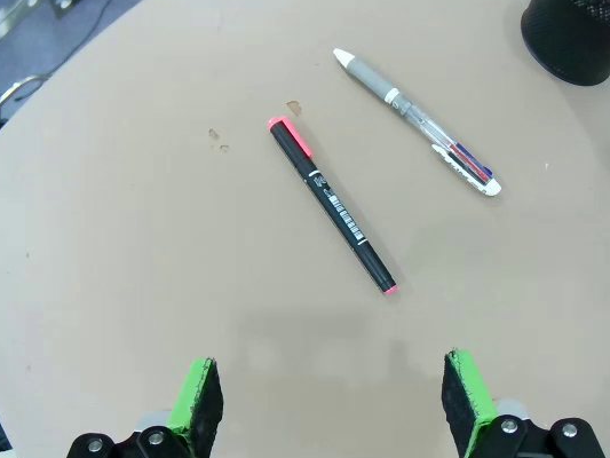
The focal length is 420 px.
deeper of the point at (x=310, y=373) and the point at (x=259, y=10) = the point at (x=259, y=10)
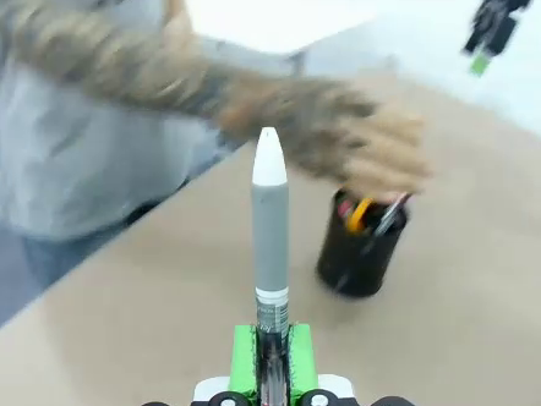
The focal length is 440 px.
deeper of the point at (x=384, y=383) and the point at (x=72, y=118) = the point at (x=72, y=118)
